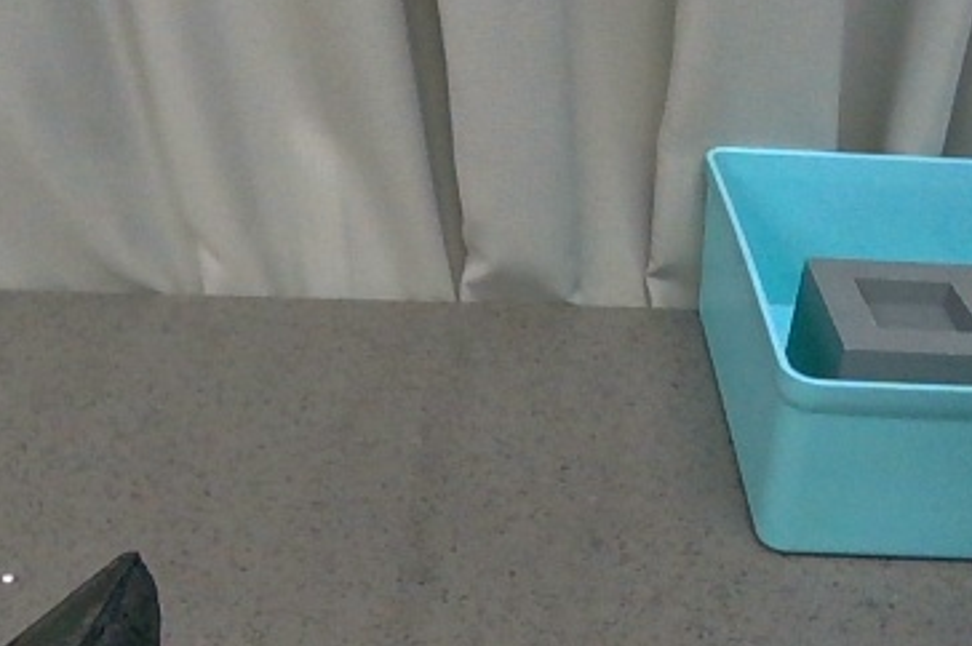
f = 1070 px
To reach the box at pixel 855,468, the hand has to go right.
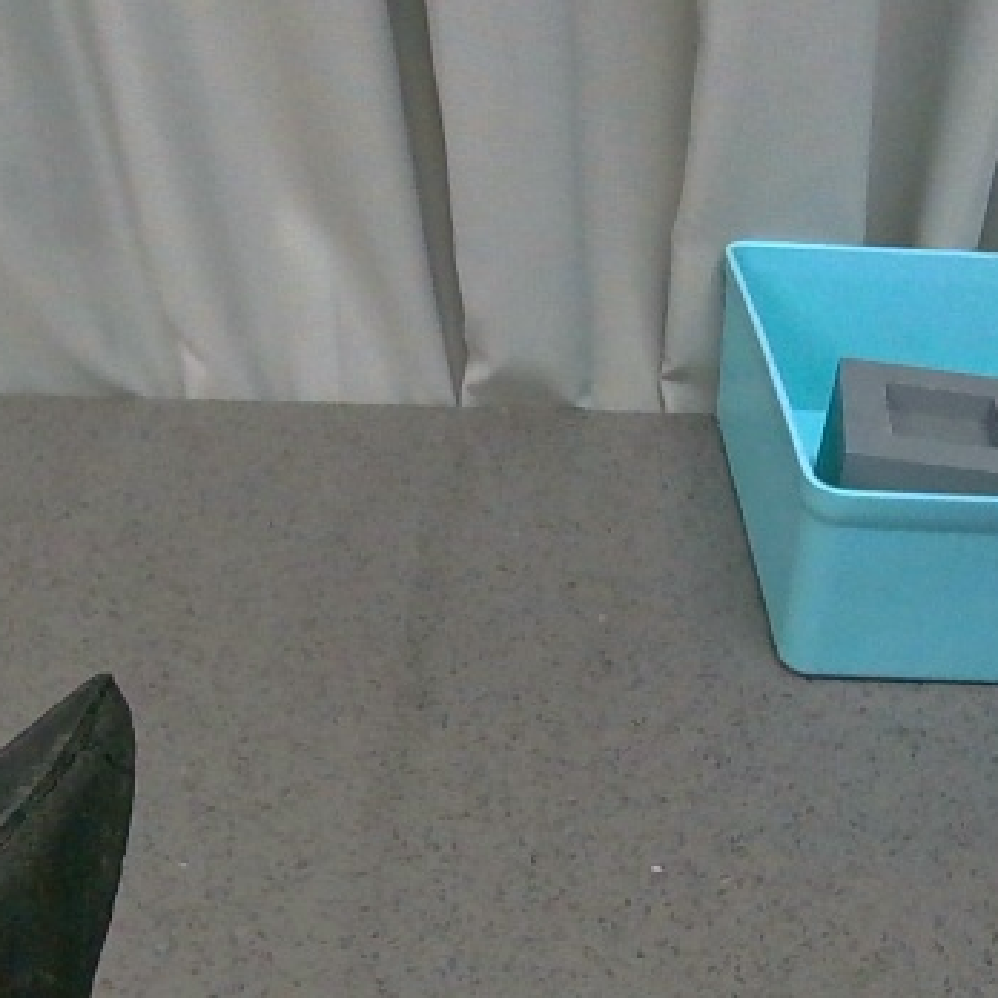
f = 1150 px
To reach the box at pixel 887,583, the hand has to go right.
